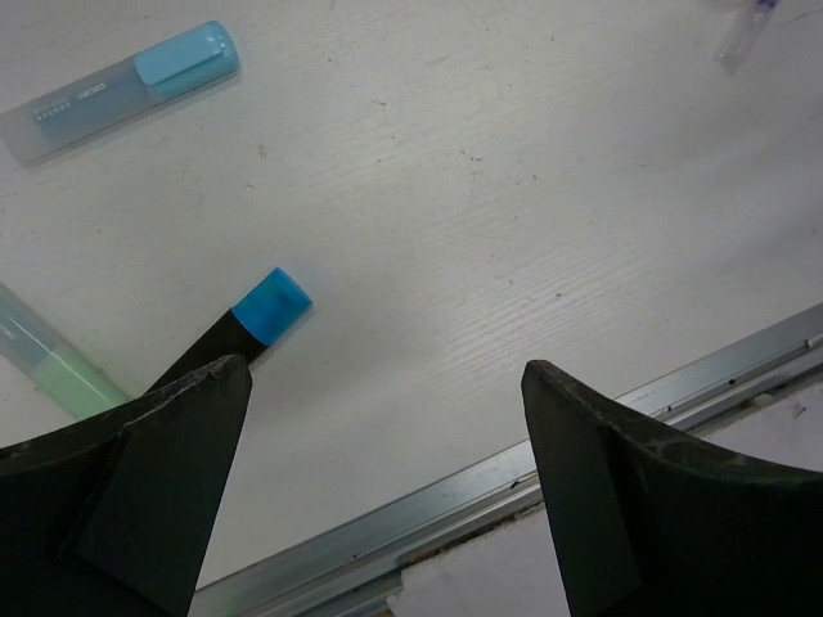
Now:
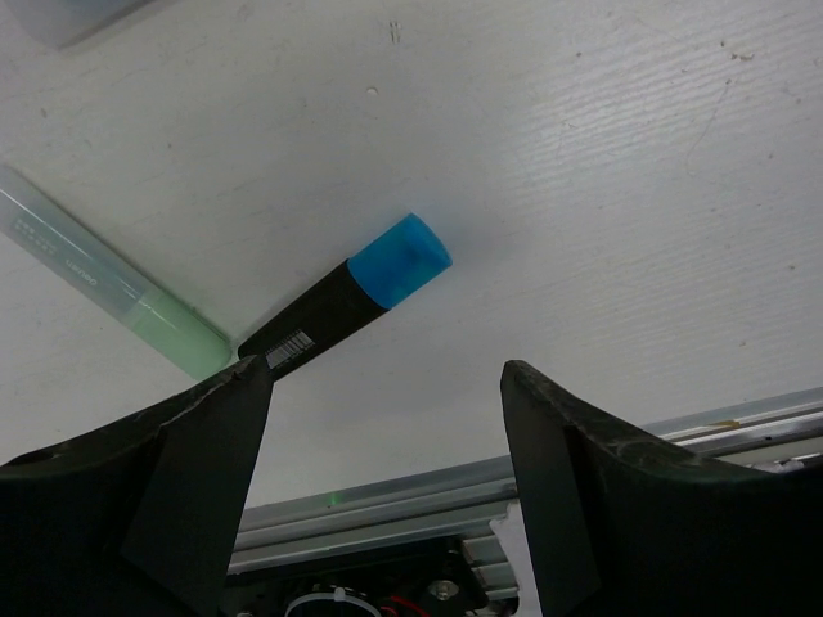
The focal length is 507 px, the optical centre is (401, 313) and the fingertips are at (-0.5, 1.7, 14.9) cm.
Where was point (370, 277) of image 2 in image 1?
[251, 317]
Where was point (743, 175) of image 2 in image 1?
[503, 230]
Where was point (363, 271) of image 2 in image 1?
[245, 313]
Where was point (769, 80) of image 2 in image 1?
[496, 171]
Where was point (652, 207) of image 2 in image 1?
[451, 255]
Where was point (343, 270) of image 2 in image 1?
[229, 315]
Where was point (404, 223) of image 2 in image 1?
[274, 273]
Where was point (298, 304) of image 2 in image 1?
[193, 348]
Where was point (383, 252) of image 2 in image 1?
[260, 296]
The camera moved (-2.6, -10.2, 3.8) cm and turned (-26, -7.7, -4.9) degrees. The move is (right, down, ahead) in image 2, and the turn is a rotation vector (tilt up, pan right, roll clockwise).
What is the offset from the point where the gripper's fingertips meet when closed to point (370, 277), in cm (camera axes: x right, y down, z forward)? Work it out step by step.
Match in image 1: (251, 317)
Lens distortion: small
Corrected for the turn = (251, 317) rotated by (26, 7.7, 4.9) degrees = (322, 63)
Parallax in y = 63 - 277 = -214 px
Pixels from centre = 63 - 313 = -250 px
Depth = (focal length * move down - pixels from centre * move ahead) / parallax = (507 * (-10.2) - (-250) * 3.8) / (-214) = (-5171.4 - (-950)) / (-214) = -4221.4 / (-214) = 19.7 cm
Right of the camera = (x - centre x) * depth / focal length = (370 - 401) * 19.7 / 507 = -1.2 cm
Down from the camera = (y - centre y) * depth / focal length = (277 - 313) * 19.7 / 507 = -1.4 cm
From the fingertips = (right, down, depth) - fingertips = (-1.2, -1.4, 19.7) - (-0.5, 1.7, 14.9) = (-0.7, -3.1, 4.8) cm
Would closing now pinch that exact spot? no
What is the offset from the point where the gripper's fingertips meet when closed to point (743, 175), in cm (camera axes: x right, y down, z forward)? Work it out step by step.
Match in image 1: (503, 230)
Lens distortion: small
Corrected for the turn = (503, 230) rotated by (26, 7.7, 4.9) degrees = (628, -41)
Parallax in y = -41 - 175 = -216 px
Pixels from centre = -41 - 313 = -354 px
Depth = (focal length * move down - pixels from centre * move ahead) / parallax = (507 * (-10.2) - (-354) * 3.8) / (-216) = (-5171.4 - (-1345.2)) / (-216) = -3826.2 / (-216) = 17.7 cm
Right of the camera: about 12.1 cm
Down from the camera: about -4.9 cm
From the fingertips = (right, down, depth) - fingertips = (12.1, -4.9, 17.7) - (-0.5, 1.7, 14.9) = (12.6, -6.6, 2.8) cm
Would closing now pinch that exact spot? no
